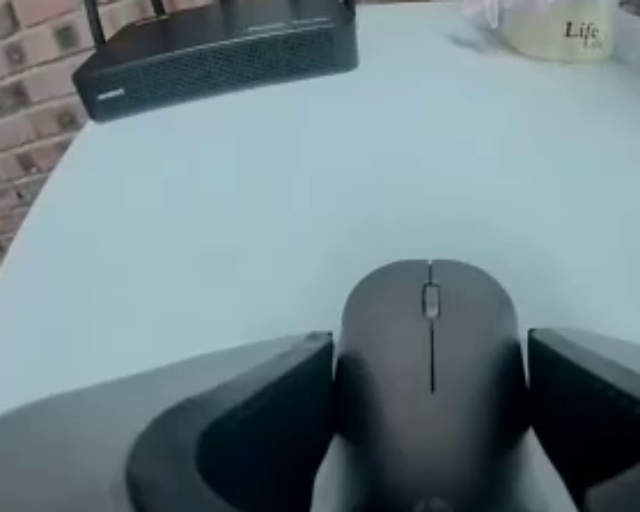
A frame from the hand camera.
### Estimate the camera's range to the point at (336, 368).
Roughly 11.1 cm from the viewpoint.

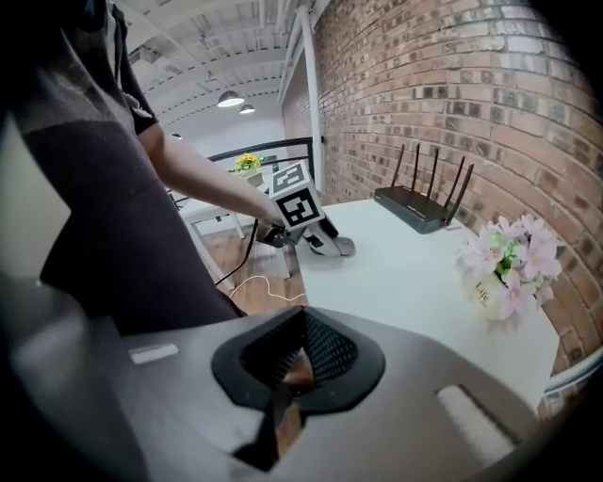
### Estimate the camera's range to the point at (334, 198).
Roughly 167.2 cm from the viewpoint.

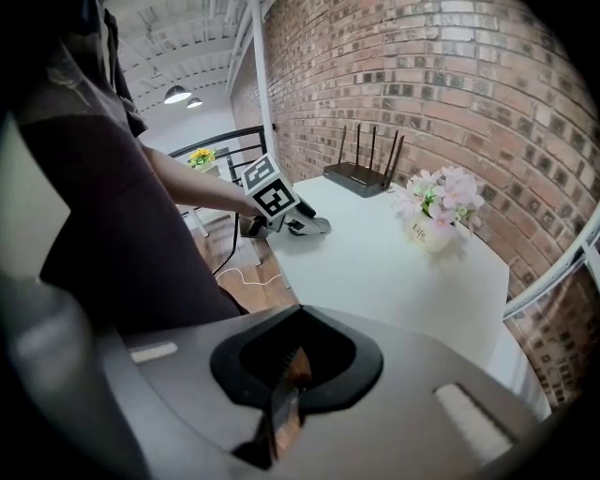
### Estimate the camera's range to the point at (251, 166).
Roughly 21.6 cm from the viewpoint.

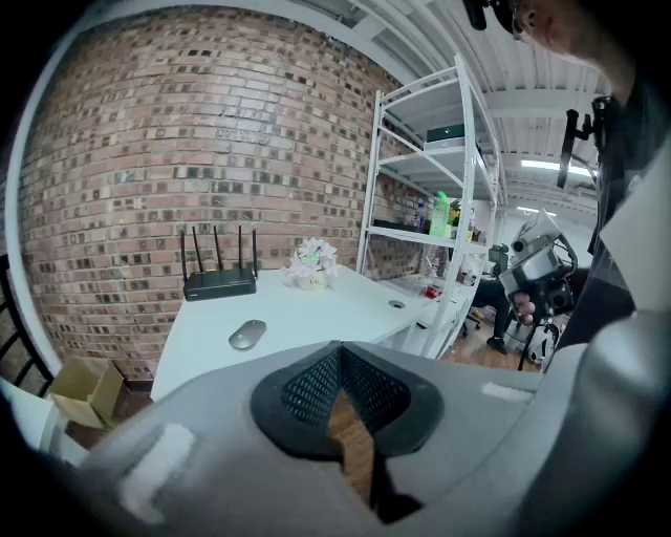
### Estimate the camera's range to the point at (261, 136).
Roughly 56.6 cm from the viewpoint.

